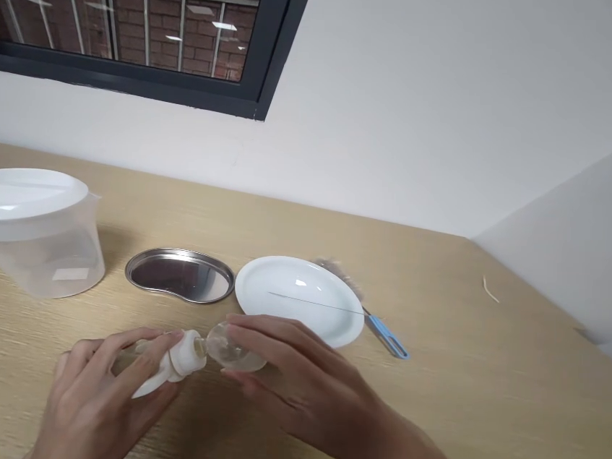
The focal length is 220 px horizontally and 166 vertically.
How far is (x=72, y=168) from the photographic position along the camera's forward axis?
0.49 metres

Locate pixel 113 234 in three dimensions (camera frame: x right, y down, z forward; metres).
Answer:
(-0.410, 0.014, 0.384)

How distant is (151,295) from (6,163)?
3.026 ft

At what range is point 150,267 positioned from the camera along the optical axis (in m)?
0.49

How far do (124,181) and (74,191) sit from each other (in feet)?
1.44

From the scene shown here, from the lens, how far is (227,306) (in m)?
0.34

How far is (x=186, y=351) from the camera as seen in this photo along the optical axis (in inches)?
6.97

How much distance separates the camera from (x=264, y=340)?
6.19 inches

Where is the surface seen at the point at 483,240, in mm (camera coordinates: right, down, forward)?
(576, 55, 1064)

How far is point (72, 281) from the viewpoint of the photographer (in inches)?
10.04

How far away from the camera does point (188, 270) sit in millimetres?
562

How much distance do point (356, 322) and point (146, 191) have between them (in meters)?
0.60

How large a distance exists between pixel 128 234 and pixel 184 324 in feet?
0.97

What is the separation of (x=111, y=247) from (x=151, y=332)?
12.13 inches

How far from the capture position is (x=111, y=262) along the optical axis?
324 mm

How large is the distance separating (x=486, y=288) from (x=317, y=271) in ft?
1.65

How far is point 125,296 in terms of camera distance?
0.915ft

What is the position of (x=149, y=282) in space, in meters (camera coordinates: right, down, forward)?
(-0.403, 0.191, 0.496)
